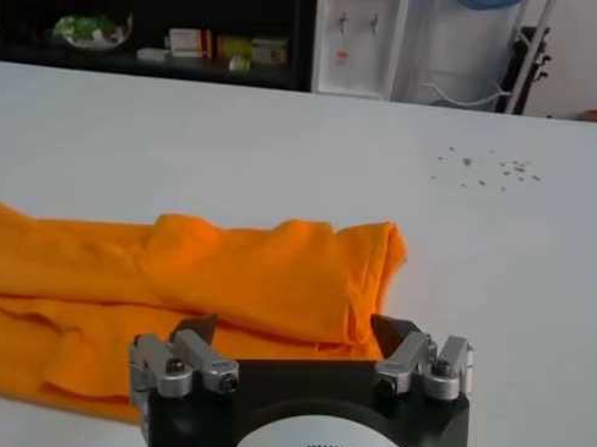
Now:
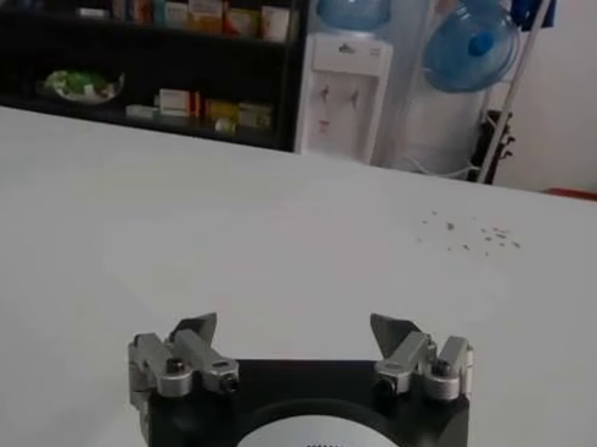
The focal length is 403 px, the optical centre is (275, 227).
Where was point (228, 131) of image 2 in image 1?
[242, 70]
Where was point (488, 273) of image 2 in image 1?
[504, 210]
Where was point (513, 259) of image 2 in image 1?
[531, 193]
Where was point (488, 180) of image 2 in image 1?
[519, 106]
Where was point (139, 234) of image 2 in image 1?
[157, 187]
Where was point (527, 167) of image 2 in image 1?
[562, 88]
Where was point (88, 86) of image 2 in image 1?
[97, 31]
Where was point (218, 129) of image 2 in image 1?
[232, 68]
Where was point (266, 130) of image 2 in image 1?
[282, 66]
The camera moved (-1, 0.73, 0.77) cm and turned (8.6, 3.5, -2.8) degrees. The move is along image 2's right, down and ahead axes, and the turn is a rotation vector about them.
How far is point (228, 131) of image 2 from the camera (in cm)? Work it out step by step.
Match in image 1: (242, 70)
Lens distortion: small
Corrected for the turn = (242, 70) rotated by (-8.6, -3.5, 2.8) degrees = (225, 134)
Parallax in x = 225 - 228 = -3 px, too small to triangulate
Depth ≈ 169.1 cm
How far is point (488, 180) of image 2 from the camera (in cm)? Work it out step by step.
Match in image 1: (519, 106)
Lens distortion: small
Corrected for the turn = (519, 106) rotated by (-8.6, -3.5, 2.8) degrees = (484, 183)
Parallax in x = 484 - 488 = -4 px, too small to triangulate
Depth ≈ 176.0 cm
